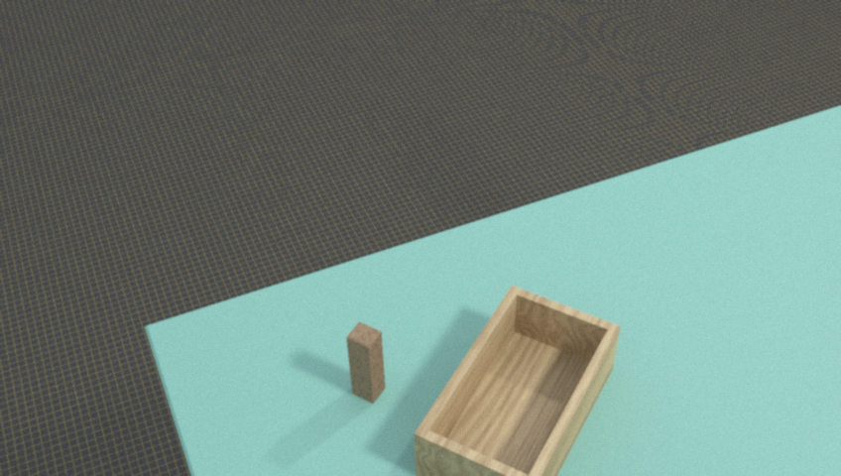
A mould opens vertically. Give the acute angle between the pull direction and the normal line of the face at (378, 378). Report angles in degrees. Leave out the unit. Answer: 90
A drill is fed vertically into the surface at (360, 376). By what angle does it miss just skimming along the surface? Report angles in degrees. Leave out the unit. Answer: 0
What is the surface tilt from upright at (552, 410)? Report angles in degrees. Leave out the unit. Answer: 90
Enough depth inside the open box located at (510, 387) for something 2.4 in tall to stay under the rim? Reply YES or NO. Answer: NO.
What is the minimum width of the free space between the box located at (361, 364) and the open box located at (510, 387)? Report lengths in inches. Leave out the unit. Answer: 1.9
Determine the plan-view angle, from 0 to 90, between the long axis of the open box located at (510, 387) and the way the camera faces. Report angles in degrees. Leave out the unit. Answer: 30
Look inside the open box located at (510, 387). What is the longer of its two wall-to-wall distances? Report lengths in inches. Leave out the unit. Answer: 4.6
